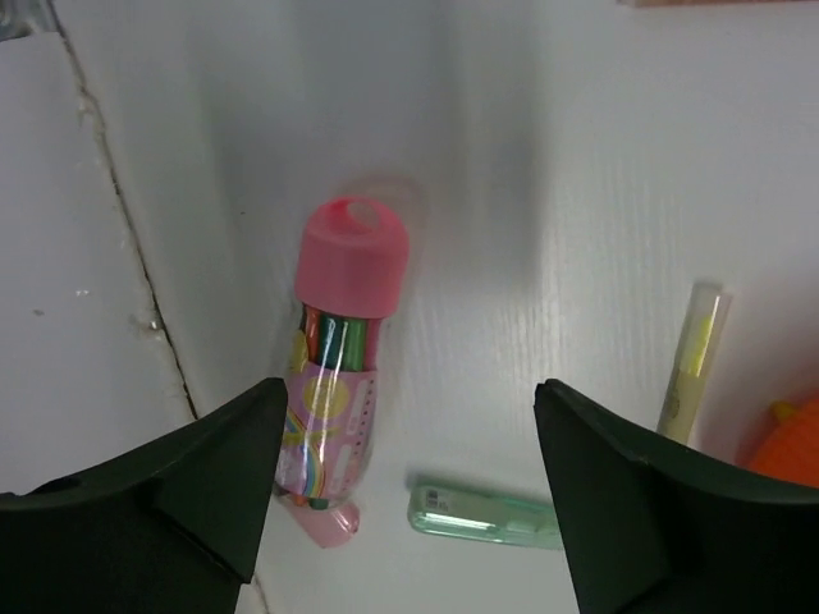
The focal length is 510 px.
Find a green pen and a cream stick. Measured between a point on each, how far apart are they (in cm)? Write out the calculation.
Green pen: pixel (486, 514), depth ≈ 25.0 cm
Cream stick: pixel (691, 365), depth ≈ 22.4 cm
Difference in the image plane ≈ 11.7 cm
Depth difference = 25.0 - 22.4 = 2.6 cm
Distance = sqrt(difference in the image plane^2 + depth difference^2) = sqrt(11.7^2 + 2.6^2) = 12.0 cm
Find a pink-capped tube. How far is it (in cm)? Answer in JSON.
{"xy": [335, 346], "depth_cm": 19.2}
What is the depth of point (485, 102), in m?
0.194
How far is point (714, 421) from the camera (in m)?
0.234
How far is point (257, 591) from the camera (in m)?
0.292
